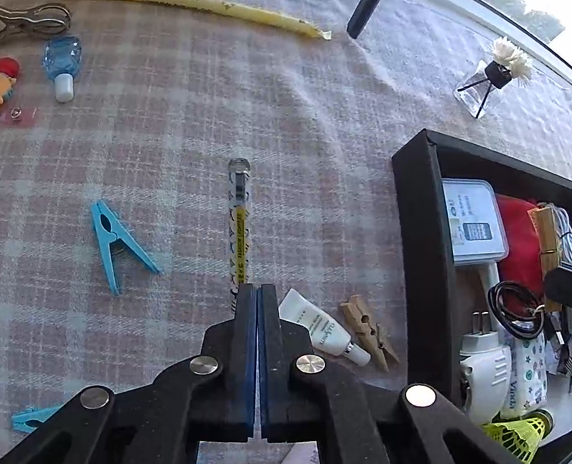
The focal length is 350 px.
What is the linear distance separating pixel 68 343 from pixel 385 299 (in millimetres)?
193

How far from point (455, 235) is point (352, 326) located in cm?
9.3

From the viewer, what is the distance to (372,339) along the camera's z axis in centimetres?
21.1

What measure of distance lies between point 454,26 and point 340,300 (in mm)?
409

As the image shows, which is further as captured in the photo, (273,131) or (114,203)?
(273,131)

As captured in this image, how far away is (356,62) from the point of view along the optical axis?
279mm

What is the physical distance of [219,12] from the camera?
23.9cm

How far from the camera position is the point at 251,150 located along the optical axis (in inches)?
8.65

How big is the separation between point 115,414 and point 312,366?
0.047m

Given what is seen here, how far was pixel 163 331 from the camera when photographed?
0.173m

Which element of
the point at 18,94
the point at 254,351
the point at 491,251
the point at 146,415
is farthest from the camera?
the point at 491,251

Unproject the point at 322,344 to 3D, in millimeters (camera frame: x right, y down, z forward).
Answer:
(22, 67, 199)

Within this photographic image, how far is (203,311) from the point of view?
18.4cm

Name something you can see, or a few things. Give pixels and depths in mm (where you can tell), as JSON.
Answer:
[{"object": "cloth", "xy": [169, 119], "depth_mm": 206}, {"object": "blue clothespin", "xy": [118, 243], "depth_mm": 175}, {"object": "flat patterned lighter", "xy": [238, 226]}, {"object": "white tube", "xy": [317, 326], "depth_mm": 201}]

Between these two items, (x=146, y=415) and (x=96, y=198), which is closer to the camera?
(x=146, y=415)

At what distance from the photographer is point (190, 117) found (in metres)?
0.211

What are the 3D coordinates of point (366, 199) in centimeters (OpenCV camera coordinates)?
(5.6, -2.2, 24.0)

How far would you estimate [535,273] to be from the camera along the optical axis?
239 mm
